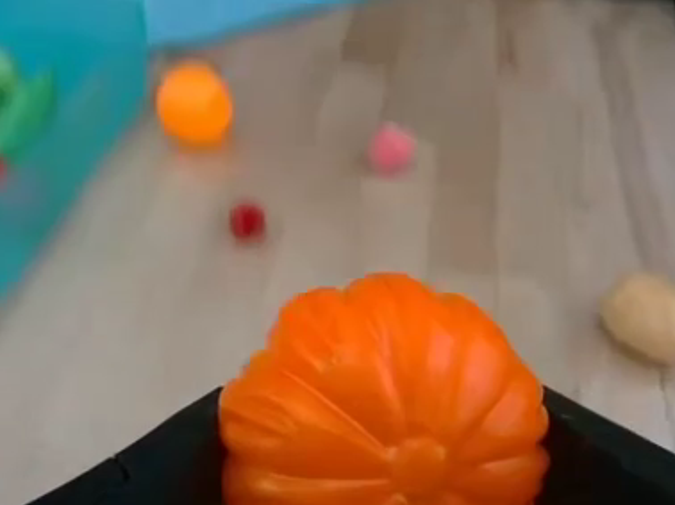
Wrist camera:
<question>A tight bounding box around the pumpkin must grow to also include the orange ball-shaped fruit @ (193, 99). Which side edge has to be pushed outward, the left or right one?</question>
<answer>left</answer>
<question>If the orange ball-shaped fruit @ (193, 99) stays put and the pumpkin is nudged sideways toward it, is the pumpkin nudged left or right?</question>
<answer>left</answer>
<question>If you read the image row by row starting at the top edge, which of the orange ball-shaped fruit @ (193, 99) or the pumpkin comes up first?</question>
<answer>the orange ball-shaped fruit</answer>
